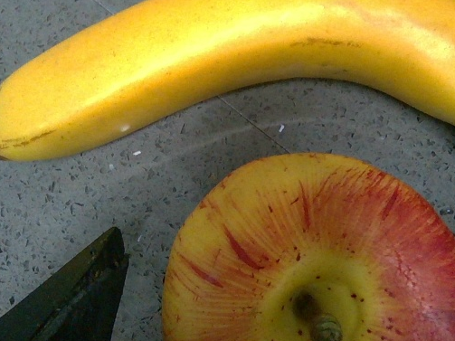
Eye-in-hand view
Swinging the camera right or left would put the banana farther from the centre of view. Which is it?
(A) left (B) right

(A) left

If a grayscale depth render shows close things white and distant things black, which would be blacker, the apple or the banana?
(A) the apple (B) the banana

(B) the banana

For the apple to be deleted by the crop, which half of the frame should be trimmed off, left or right?
(A) right (B) left

(A) right

Suppose the picture is shown in a mirror. Does the banana then appear on the left?
(A) yes (B) no

(A) yes

If a flash went off at the camera, which object would its light reach last, the banana or the apple?
(A) the apple (B) the banana

(B) the banana

Is the pixel column number of the apple higher than that of the image's centre column?
(A) no (B) yes

(B) yes

